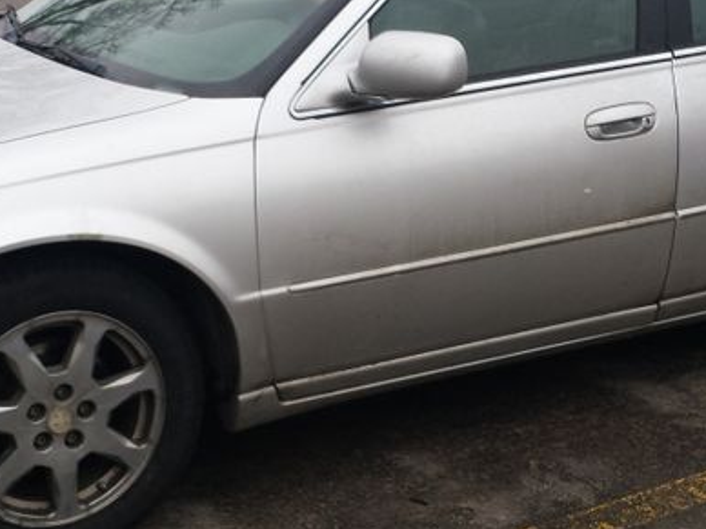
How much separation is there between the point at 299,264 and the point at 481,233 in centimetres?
53

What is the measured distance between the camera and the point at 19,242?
329cm

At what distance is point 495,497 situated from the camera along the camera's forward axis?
3.99m

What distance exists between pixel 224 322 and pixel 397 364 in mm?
543

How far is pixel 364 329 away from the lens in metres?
3.86

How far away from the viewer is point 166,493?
378 centimetres

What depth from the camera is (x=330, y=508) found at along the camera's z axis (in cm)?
390

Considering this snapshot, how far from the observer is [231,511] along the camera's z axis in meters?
3.88

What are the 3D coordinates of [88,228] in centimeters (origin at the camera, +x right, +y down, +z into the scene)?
(-58, -8, 337)

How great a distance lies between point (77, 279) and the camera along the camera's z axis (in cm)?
340

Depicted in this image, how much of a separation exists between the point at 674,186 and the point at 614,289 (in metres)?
0.32

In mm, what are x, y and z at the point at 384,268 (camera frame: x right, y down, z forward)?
(78, 9, 3816)

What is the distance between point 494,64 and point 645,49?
1.62ft

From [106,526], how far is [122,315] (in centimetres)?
52

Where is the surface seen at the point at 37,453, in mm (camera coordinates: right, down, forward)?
(-709, 425, 3455)

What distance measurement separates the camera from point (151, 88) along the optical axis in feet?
12.4

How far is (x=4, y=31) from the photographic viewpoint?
4547mm

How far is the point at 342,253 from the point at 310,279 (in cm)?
10
